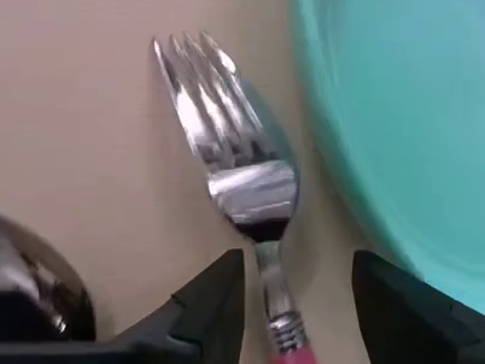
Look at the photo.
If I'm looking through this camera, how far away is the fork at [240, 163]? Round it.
about 11 centimetres

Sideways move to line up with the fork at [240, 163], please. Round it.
left by 2 centimetres

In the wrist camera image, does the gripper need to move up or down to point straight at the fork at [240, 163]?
up

